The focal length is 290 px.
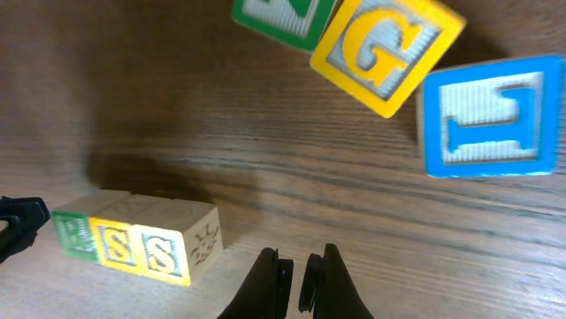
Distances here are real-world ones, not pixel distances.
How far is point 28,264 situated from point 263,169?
25.9cm

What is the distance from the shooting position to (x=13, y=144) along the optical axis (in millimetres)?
208

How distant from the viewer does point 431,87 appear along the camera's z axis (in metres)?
0.08

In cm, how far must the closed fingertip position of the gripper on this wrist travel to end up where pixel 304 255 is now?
5.6

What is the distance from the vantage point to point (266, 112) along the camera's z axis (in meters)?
0.13

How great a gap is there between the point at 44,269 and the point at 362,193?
0.919 feet

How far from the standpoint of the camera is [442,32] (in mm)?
74

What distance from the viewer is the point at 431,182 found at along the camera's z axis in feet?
0.38

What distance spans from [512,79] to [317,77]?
0.213ft

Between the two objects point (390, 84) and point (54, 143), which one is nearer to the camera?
point (390, 84)

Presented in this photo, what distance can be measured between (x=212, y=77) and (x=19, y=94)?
152mm

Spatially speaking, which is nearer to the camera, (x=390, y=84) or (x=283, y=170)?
(x=390, y=84)

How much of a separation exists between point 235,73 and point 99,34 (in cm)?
8.3

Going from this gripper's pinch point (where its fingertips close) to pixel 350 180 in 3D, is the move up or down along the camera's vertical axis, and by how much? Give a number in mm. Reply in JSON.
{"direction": "up", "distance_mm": 25}

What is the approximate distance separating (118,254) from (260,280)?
0.12 meters

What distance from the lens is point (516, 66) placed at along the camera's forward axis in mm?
71

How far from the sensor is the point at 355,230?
133 millimetres

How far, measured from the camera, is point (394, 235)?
5.00 inches

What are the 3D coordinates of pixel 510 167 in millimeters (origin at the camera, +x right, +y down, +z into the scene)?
(63, 2, 78)

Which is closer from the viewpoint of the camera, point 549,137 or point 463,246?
point 549,137

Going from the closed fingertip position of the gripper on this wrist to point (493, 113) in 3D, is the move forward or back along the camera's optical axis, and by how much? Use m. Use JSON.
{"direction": "back", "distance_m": 0.019}

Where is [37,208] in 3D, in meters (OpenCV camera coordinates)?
(-0.145, 0.030, 0.170)

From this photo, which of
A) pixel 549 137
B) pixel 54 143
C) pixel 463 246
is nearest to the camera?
pixel 549 137

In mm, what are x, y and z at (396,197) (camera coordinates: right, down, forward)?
(49, 16, 122)

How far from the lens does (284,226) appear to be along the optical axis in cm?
14.6

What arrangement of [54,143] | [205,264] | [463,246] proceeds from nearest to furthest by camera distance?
[463,246], [205,264], [54,143]

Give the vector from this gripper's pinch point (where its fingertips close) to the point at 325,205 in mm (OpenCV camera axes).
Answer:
(21, -13, 40)
